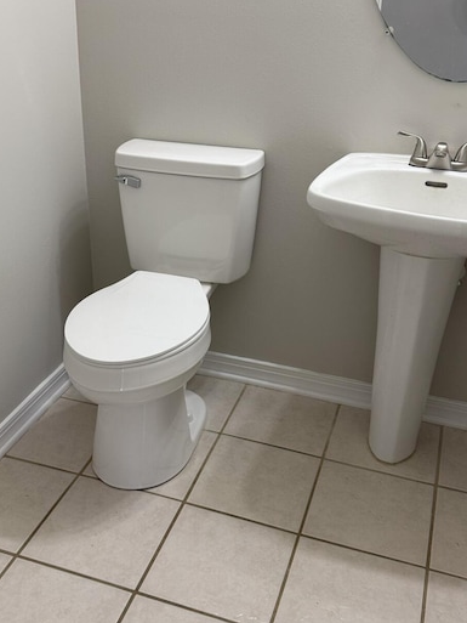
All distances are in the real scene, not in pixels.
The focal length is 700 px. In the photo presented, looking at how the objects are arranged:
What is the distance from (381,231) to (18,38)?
1035 millimetres

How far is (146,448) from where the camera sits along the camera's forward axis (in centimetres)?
179

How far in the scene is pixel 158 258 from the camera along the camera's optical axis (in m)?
2.06

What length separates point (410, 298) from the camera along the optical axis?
1.72 m

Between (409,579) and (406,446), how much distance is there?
0.42 metres

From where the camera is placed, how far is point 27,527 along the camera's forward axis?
67.0 inches

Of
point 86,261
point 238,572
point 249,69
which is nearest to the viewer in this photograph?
point 238,572

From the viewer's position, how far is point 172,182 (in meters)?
1.93

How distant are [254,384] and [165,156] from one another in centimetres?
82

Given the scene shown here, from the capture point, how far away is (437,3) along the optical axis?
170 cm

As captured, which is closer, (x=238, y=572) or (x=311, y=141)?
(x=238, y=572)

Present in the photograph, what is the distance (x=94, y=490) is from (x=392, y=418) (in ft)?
2.66

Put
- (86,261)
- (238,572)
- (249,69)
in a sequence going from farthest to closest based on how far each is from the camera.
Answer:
(86,261) → (249,69) → (238,572)

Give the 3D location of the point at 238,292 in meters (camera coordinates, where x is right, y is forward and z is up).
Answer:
(0.01, 2.20, 0.06)

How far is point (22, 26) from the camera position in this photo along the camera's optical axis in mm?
1744

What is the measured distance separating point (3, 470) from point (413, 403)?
1.11m

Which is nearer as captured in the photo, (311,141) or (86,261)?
(311,141)

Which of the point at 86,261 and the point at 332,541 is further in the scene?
the point at 86,261

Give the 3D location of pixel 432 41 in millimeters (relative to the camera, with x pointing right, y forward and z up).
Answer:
(488, 1729, 663)

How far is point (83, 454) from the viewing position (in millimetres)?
1956

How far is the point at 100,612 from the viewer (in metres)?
1.50

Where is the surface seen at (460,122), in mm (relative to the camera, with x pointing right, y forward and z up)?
(573, 1789, 480)

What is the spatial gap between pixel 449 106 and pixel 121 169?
0.89 meters
